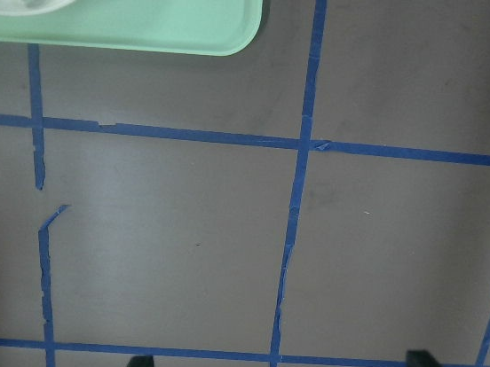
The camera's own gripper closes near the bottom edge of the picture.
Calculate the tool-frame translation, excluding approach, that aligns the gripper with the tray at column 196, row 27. 5.6 centimetres to the left / 19.6 centimetres up
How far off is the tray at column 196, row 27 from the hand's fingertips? 29.2 centimetres
